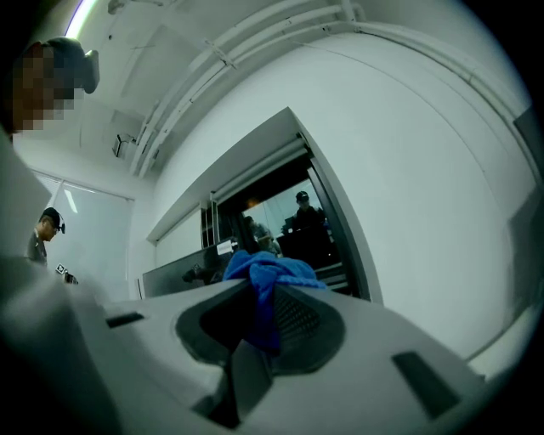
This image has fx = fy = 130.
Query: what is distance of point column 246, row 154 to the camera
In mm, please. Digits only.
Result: 666
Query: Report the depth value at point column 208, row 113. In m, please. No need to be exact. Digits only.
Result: 1.10
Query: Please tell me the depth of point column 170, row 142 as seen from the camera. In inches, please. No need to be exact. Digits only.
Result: 63
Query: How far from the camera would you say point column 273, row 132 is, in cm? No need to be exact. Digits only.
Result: 58
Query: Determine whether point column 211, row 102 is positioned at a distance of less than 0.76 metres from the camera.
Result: no
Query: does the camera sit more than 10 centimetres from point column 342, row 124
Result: yes
